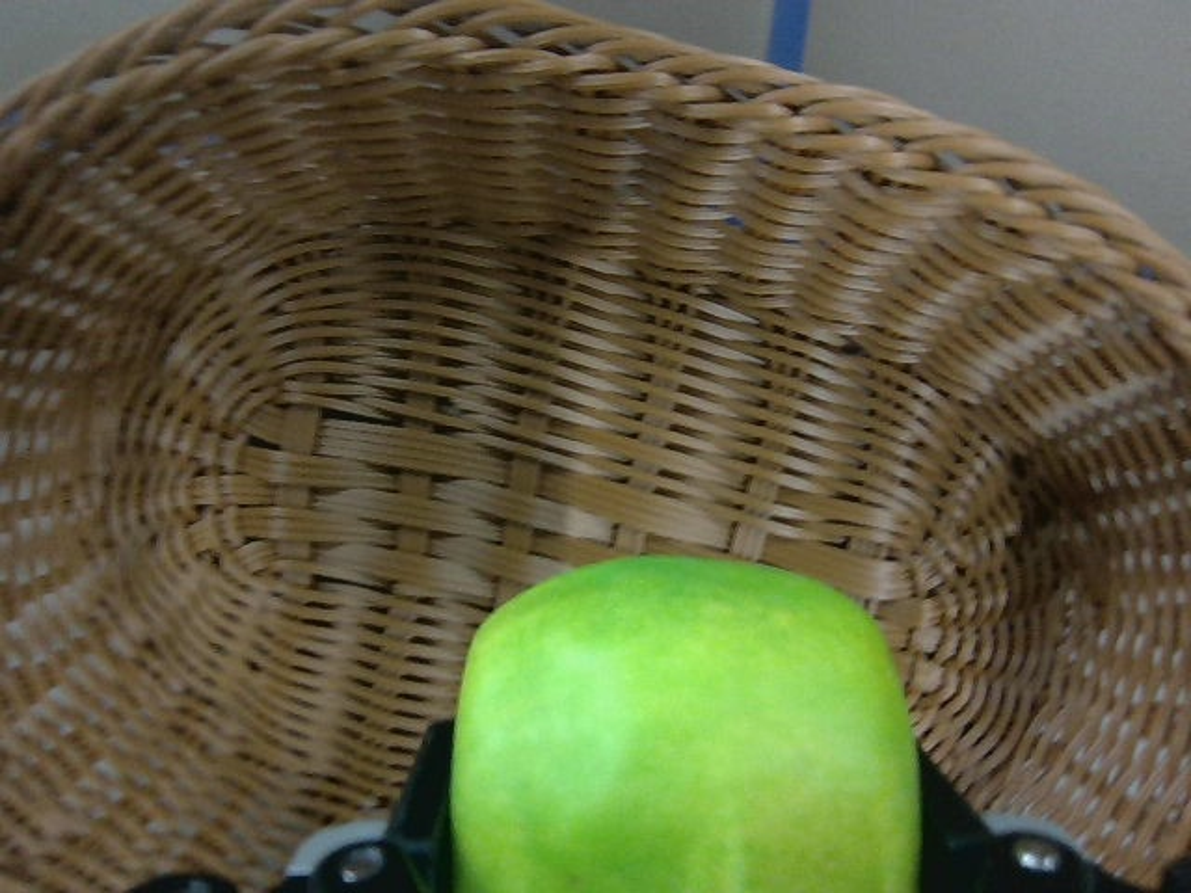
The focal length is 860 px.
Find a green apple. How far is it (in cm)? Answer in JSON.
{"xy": [680, 724], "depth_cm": 12.6}
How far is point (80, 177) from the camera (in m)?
0.194
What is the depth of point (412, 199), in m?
0.232
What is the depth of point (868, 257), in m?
0.215
